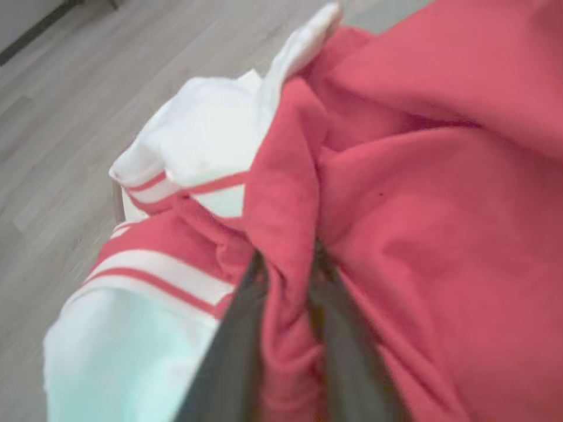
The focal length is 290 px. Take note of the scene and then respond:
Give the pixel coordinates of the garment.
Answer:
(441, 205)

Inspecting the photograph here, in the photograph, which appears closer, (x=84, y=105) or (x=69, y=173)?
(x=69, y=173)

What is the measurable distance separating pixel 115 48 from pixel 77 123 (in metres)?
0.441

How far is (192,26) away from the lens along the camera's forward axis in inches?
45.01

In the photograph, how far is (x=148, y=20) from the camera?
1264 millimetres

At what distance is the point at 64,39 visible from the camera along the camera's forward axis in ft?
4.571

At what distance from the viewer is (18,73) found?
132.7 centimetres

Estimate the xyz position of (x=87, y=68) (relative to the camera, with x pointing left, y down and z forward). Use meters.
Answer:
(0.783, -0.576, 1.172)

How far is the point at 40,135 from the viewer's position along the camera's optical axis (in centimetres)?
99.3

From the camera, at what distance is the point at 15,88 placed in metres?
1.254

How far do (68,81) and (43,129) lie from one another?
10.75 inches

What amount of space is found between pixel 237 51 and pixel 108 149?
0.515 metres

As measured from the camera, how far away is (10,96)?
1.223 m

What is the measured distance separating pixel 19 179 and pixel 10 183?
3.4 centimetres

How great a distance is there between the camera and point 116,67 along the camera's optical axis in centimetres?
111.5

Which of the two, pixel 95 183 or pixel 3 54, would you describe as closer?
pixel 95 183

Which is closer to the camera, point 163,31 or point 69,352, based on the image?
point 69,352

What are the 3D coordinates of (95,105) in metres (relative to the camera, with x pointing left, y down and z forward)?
(0.640, -0.363, 1.003)
